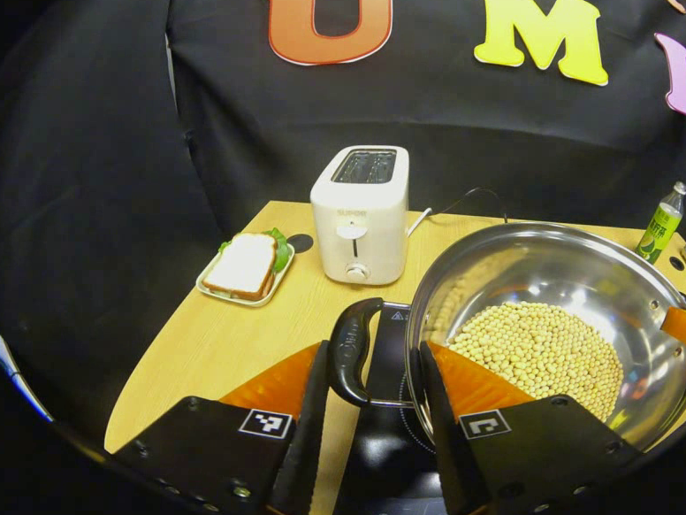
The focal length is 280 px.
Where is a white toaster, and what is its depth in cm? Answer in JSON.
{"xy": [361, 190], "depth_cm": 32.8}
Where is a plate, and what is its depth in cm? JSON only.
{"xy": [250, 303], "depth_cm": 33.0}
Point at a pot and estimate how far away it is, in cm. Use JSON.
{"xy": [549, 263], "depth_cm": 22.1}
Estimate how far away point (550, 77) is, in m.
0.461
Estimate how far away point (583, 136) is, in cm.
50.6
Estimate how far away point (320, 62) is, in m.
0.481
